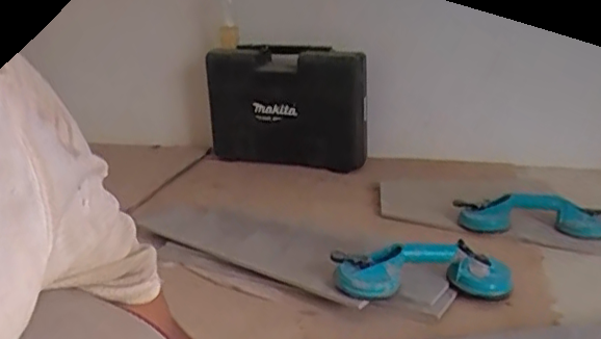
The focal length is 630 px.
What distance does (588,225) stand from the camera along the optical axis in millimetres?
1290

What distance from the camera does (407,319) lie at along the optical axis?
1062 mm

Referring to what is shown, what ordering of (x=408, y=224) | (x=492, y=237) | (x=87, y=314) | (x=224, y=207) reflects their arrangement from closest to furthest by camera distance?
1. (x=87, y=314)
2. (x=492, y=237)
3. (x=408, y=224)
4. (x=224, y=207)

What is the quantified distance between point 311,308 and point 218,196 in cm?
78.4

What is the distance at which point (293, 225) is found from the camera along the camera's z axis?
5.161 ft

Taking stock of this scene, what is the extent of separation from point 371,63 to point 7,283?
163.0 cm

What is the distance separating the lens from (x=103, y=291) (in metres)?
0.282

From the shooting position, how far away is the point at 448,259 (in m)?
1.119

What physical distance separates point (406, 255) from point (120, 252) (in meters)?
0.842

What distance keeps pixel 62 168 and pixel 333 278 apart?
2.993 feet

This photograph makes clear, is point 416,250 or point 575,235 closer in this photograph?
point 416,250

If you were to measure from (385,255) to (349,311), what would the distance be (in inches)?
4.50

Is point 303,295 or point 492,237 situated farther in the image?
point 492,237

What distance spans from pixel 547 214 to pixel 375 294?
0.519 m

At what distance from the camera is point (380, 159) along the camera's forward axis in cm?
175.5

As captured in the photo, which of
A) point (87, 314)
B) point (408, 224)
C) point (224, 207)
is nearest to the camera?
point (87, 314)

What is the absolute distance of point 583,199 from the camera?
1.657 m

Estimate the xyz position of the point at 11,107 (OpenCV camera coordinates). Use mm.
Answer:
(-108, -23, 234)

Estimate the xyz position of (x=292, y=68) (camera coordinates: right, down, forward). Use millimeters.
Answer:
(-23, -294, 1812)

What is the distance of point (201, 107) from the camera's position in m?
1.997

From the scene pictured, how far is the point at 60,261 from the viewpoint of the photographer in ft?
0.839

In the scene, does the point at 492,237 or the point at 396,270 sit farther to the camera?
the point at 492,237

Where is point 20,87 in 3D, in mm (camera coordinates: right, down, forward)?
(-109, -32, 243)
